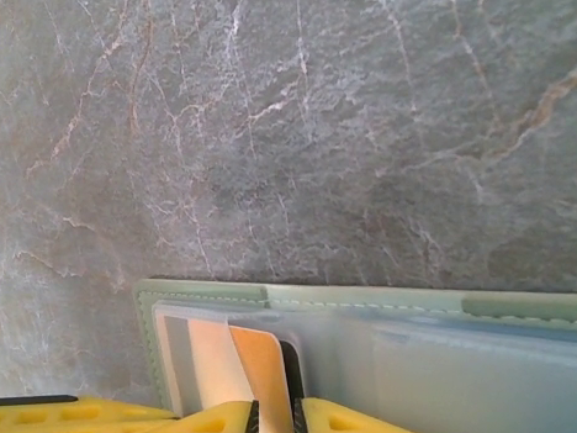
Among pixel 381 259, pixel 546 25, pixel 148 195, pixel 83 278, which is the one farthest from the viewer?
pixel 83 278

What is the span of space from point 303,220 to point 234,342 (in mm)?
34

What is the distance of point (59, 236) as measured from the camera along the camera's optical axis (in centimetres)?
18.1

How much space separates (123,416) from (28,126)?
11.7 centimetres

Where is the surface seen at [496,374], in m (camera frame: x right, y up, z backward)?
(0.031, -0.024, -0.072)

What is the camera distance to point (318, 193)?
0.304 feet

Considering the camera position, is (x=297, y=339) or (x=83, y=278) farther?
(x=83, y=278)

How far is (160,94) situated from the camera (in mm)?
121

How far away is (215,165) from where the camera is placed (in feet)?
0.366

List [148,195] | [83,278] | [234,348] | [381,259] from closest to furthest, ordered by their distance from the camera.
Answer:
1. [381,259]
2. [234,348]
3. [148,195]
4. [83,278]

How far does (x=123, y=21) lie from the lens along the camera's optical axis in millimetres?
126

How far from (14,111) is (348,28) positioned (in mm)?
158

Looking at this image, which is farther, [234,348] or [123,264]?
[123,264]

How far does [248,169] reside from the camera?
104 mm

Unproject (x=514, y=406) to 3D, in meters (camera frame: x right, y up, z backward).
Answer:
(0.034, -0.028, -0.071)

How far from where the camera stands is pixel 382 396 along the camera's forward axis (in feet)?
0.279

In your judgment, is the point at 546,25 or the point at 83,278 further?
the point at 83,278

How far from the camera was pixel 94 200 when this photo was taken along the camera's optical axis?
6.12 inches

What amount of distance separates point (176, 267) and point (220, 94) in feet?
0.163

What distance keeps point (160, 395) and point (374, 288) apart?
94 millimetres

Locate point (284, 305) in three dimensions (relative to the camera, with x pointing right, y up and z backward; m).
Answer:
(-0.001, -0.019, -0.104)

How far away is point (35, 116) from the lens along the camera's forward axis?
175 mm
